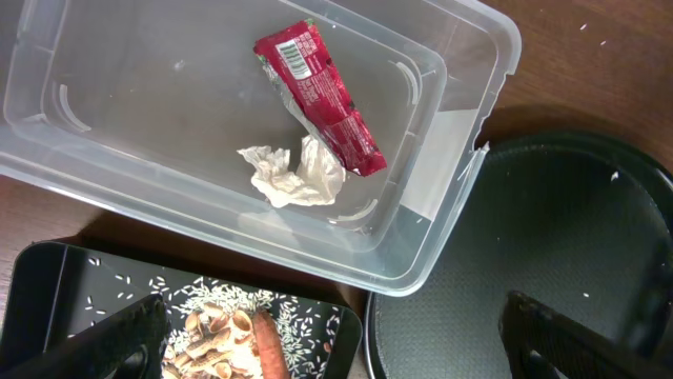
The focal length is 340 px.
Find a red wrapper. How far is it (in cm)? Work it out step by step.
Pixel: (292, 53)
Endpoints: (281, 31), (354, 172)
Span in the image = √((354 - 281)² + (172 - 31)²) = 159 px
Real span ≈ 12.7 cm
Depth = focal length × real span / span in the image = 340 × 12.7 / 159 = 27.2 cm
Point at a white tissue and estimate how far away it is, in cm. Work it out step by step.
Pixel: (307, 188)
Endpoints: (253, 183), (340, 165)
Span in the image = √((340 - 253)² + (183 - 165)²) = 89 px
Real span ≈ 7.3 cm
Depth = focal length × real span / span in the image = 340 × 7.3 / 89 = 27.9 cm
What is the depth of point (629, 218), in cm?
35.1
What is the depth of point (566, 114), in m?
0.331
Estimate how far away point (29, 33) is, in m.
0.254
